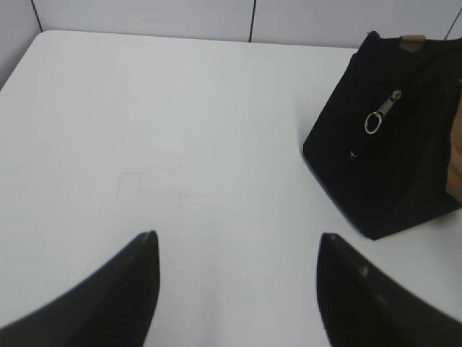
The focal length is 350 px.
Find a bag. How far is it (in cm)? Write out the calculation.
Pixel: (377, 144)
Endpoints: (381, 236), (383, 39)
Span in the image = √((383 − 381)² + (236 − 39)²) = 197 px
Actual span ≈ 19.5 cm
Depth = focal length × actual span ÷ span in the image = 350 × 19.5 ÷ 197 = 34.6 cm
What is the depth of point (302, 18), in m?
0.623
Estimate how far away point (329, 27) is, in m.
0.634
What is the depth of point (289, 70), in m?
0.607
